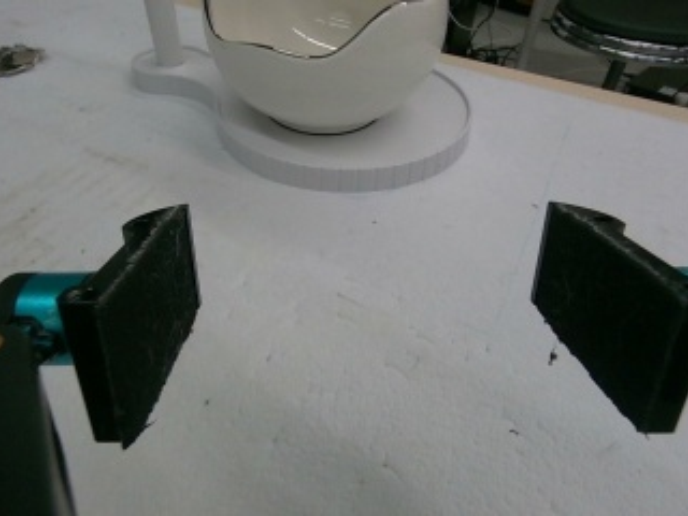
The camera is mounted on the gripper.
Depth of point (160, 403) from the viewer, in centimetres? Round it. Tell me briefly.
The camera is separated from point (160, 403) by 17 cm.
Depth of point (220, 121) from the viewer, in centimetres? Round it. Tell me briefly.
The camera is separated from point (220, 121) by 29 cm.
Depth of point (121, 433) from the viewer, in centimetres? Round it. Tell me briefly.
The camera is separated from point (121, 433) by 7 cm.
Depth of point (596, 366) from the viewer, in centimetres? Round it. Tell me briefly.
The camera is separated from point (596, 366) by 9 cm.
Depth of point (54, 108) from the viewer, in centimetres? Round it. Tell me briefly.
The camera is separated from point (54, 108) by 32 cm.
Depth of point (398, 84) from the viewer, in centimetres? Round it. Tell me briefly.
The camera is separated from point (398, 84) by 24 cm.
